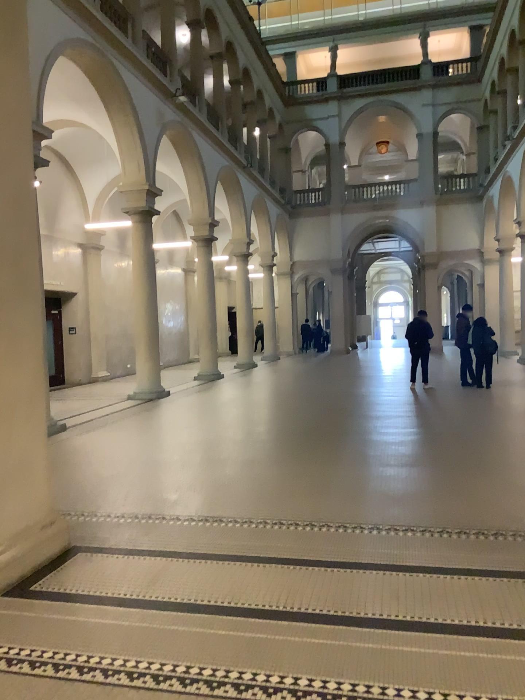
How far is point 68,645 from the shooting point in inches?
112

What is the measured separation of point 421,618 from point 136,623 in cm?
148

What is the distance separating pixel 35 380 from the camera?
3.99 metres

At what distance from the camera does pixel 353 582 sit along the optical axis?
3.43 m

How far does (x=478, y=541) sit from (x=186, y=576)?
198 cm

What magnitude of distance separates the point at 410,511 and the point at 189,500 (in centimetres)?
181

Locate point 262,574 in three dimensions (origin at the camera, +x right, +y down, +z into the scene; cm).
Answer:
(1, 144, 359)

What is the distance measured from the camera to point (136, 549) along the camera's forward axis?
4027mm

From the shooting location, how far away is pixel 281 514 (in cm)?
457

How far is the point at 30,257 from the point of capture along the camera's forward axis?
13.0 feet

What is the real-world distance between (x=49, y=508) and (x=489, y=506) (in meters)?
3.32

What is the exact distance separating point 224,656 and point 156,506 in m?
2.22

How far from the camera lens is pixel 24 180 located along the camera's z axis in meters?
3.99

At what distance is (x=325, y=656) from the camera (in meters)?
2.67

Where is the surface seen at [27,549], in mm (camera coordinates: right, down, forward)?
(-1507, 1335, 3734)

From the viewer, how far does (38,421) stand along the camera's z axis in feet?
13.2

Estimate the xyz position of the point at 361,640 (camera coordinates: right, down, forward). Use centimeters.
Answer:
(48, 143, 279)
